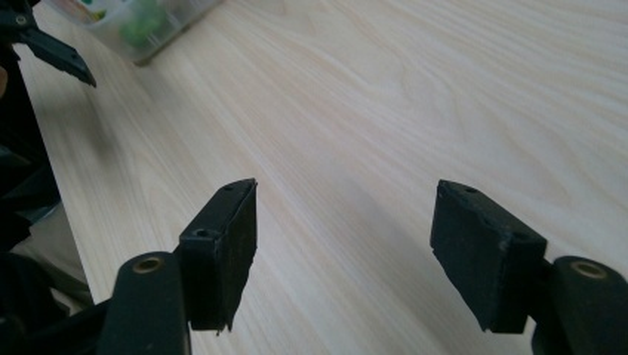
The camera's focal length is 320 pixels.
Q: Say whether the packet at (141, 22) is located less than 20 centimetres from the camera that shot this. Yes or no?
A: no
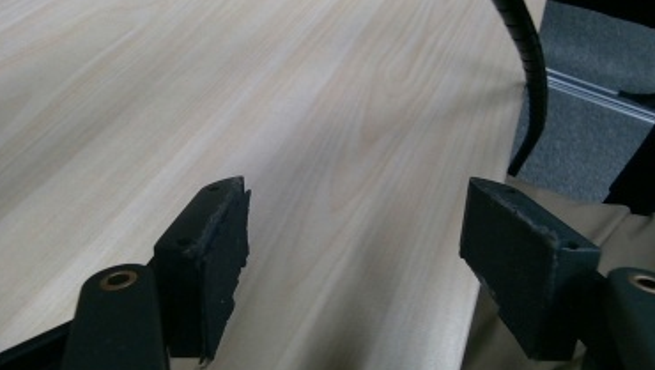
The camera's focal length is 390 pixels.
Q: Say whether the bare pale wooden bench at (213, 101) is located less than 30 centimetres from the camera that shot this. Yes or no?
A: yes
